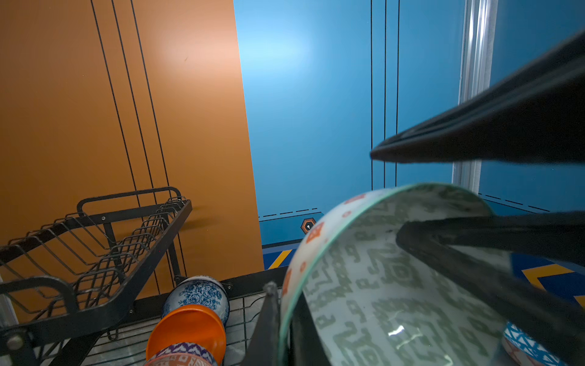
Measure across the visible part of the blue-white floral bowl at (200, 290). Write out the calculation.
Actual span: about 10.4 cm
Opposite edges: (170, 294), (229, 303)
Span in the image = sqrt((229 - 170)^2 + (303 - 294)^2) = 60 px
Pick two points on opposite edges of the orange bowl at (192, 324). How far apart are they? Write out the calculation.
Actual span: about 10.5 cm
Opposite edges: (152, 331), (225, 335)
Span in the image = sqrt((225 - 152)^2 + (335 - 331)^2) = 73 px
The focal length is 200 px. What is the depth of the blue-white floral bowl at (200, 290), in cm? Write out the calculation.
Distance = focal length * actual span / span in the image = 200 * 10.4 / 60 = 34.7 cm
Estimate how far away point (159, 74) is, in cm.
44.5
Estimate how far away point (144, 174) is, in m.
0.478
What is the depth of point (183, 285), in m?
0.363
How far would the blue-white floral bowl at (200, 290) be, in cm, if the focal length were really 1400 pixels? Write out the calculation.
Distance = focal length * actual span / span in the image = 1400 * 10.4 / 60 = 242.7 cm
